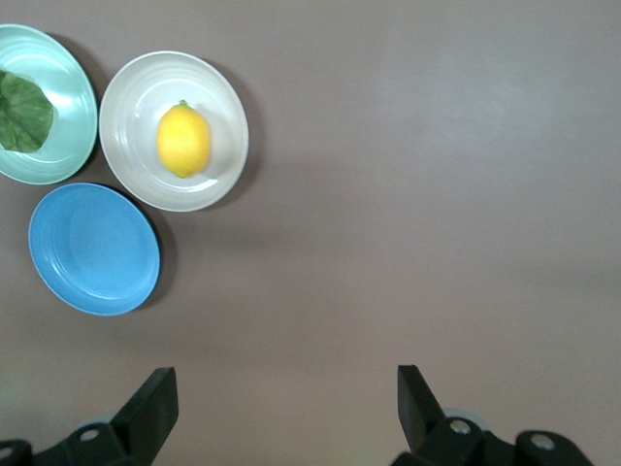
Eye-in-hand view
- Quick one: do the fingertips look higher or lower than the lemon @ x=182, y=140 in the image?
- In the image, the fingertips appear lower than the lemon @ x=182, y=140.
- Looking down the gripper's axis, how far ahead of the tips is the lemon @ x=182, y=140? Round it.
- Roughly 12 inches.
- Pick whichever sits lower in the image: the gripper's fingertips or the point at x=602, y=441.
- The point at x=602, y=441 is lower in the image.
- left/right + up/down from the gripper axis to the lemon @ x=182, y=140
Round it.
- Move 6 inches to the left and 5 inches up.
